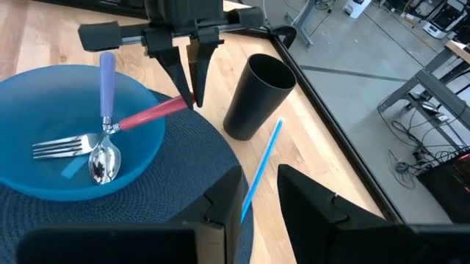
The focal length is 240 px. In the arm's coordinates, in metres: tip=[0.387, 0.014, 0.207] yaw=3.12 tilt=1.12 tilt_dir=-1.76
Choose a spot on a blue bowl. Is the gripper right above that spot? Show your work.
Blue bowl: pixel (44, 103)
Where the gripper would land: below the image
Gap right in the image ≈ -0.193 m
Gap up in the image ≈ 0.148 m
Image right, in the arm's axes = (cos(yaw), sin(yaw)) = (cos(3.12), sin(3.12)) = (-1.000, 0.022)
Image up, in the arm's axes = (-sin(yaw), cos(yaw)) = (-0.022, -1.000)
Move = gap right * image right + gap up * image up = -0.193 * (-1.000, 0.022) + 0.148 * (-0.022, -1.000) = (0.190, -0.152) m
Goal = tip + move = (0.387, 0.014) + (0.190, -0.152) = (0.577, -0.138) m
Length of the move = sqrt(0.190^2 + (-0.152)^2) = 0.243 m
Lined up (within 0.02 m)? 0.243 >= 0.02, so no
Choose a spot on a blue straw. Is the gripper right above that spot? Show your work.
Blue straw: pixel (260, 171)
Where the gripper would land: below the image
Gap right in the image ≈ 0.098 m
Gap up in the image ≈ 0.145 m
Image right, in the arm's axes = (cos(yaw), sin(yaw)) = (cos(3.12), sin(3.12)) = (-1.000, 0.022)
Image up, in the arm's axes = (-sin(yaw), cos(yaw)) = (-0.022, -1.000)
Move = gap right * image right + gap up * image up = 0.098 * (-1.000, 0.022) + 0.145 * (-0.022, -1.000) = (-0.101, -0.143) m
Goal = tip + move = (0.387, 0.014) + (-0.101, -0.143) = (0.286, -0.129) m
Length of the move = sqrt((-0.101)^2 + (-0.143)^2) = 0.175 m
Lined up (within 0.02 m)? 0.175 >= 0.02, so no
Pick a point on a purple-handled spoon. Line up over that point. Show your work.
Purple-handled spoon: pixel (103, 163)
Where the gripper would land: below the image
Gap right in the image ≈ -0.113 m
Gap up in the image ≈ 0.097 m
Image right, in the arm's axes = (cos(yaw), sin(yaw)) = (cos(3.12), sin(3.12)) = (-1.000, 0.022)
Image up, in the arm's axes = (-sin(yaw), cos(yaw)) = (-0.022, -1.000)
Move = gap right * image right + gap up * image up = -0.113 * (-1.000, 0.022) + 0.097 * (-0.022, -1.000) = (0.111, -0.099) m
Goal = tip + move = (0.387, 0.014) + (0.111, -0.099) = (0.498, -0.085) m
Length of the move = sqrt(0.111^2 + (-0.099)^2) = 0.149 m
Lined up to begin with (within 0.02 m)? 0.149 >= 0.02, so no
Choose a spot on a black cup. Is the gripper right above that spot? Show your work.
Black cup: pixel (256, 93)
Where the gripper would land: below the image
Gap right in the image ≈ 0.052 m
Gap up in the image ≈ 0.196 m
Image right, in the arm's axes = (cos(yaw), sin(yaw)) = (cos(3.12), sin(3.12)) = (-1.000, 0.022)
Image up, in the arm's axes = (-sin(yaw), cos(yaw)) = (-0.022, -1.000)
Move = gap right * image right + gap up * image up = 0.052 * (-1.000, 0.022) + 0.196 * (-0.022, -1.000) = (-0.056, -0.195) m
Goal = tip + move = (0.387, 0.014) + (-0.056, -0.195) = (0.331, -0.181) m
Length of the move = sqrt((-0.056)^2 + (-0.195)^2) = 0.203 m
Lined up (within 0.02 m)? 0.203 >= 0.02, so no
